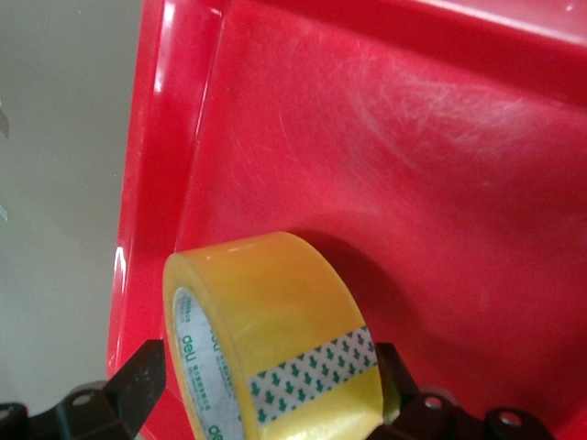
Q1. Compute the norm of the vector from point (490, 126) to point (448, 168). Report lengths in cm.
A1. 2.0 cm

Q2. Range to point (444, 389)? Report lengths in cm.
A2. 15.9 cm

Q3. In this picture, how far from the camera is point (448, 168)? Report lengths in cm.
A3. 13.7 cm

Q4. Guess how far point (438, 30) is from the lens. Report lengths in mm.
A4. 122 mm

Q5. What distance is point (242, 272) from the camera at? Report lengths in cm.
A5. 13.2 cm

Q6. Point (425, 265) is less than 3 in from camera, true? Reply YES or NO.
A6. NO

